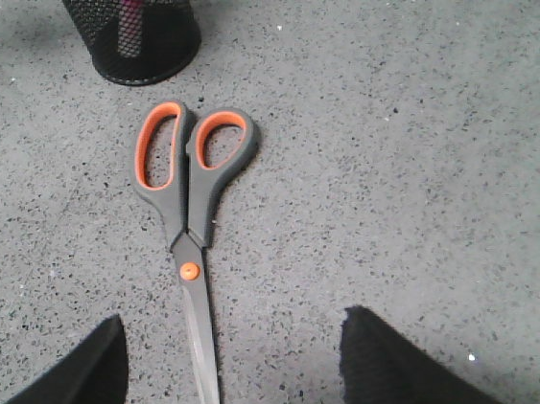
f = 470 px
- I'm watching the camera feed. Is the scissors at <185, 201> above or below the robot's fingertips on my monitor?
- above
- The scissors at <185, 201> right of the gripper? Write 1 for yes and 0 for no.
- 0
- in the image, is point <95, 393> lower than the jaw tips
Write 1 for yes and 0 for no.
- 1
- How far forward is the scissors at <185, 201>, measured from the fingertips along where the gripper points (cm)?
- 15.8 centimetres
